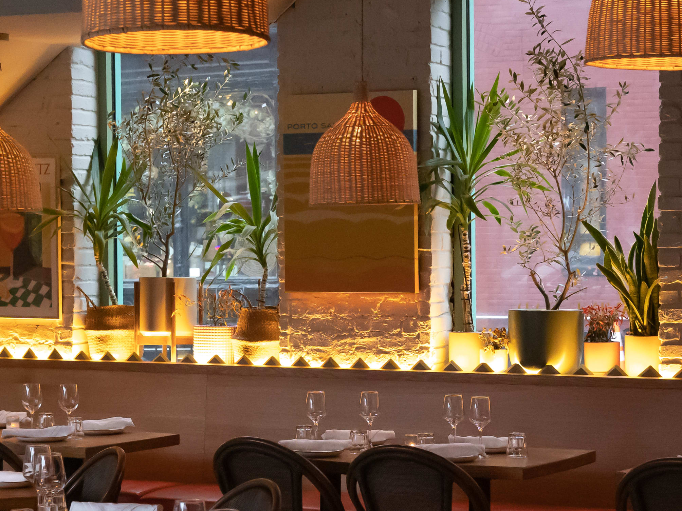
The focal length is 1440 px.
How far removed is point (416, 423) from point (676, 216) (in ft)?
5.16

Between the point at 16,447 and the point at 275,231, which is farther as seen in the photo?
the point at 275,231

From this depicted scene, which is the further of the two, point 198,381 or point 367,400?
point 198,381

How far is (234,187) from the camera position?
796 centimetres

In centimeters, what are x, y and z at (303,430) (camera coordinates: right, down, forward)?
(-16, 77, 627)

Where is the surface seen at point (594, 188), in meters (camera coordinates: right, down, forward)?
(1.24, -0.33, 7.01)

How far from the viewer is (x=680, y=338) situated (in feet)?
21.5

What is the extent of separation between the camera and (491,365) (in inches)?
274

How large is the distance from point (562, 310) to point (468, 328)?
685 mm

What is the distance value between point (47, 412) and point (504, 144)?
2864 millimetres

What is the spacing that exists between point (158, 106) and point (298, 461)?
11.1 feet

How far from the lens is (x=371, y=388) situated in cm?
705

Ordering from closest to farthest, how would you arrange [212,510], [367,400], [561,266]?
[212,510]
[367,400]
[561,266]

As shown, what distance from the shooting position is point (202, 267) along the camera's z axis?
317 inches

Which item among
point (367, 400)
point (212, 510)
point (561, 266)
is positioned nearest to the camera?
point (212, 510)

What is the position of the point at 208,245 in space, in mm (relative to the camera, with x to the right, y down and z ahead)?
(-723, -54, 7959)

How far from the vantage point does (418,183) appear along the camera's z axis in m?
6.25

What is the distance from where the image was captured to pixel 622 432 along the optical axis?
637 cm

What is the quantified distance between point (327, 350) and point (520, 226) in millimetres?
1179

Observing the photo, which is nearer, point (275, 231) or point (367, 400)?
point (367, 400)

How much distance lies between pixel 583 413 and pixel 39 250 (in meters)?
3.44

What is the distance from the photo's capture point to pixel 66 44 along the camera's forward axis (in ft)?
26.8

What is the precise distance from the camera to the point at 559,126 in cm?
704
